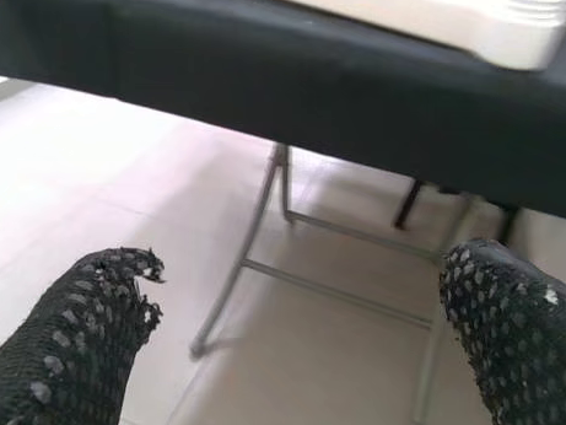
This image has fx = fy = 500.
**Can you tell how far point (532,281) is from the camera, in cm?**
8 cm.

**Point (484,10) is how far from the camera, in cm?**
36 cm.

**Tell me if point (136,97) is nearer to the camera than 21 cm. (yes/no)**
No.

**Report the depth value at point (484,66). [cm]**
38 cm.

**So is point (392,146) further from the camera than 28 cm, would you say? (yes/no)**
Yes.

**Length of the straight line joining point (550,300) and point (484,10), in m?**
0.34 m.

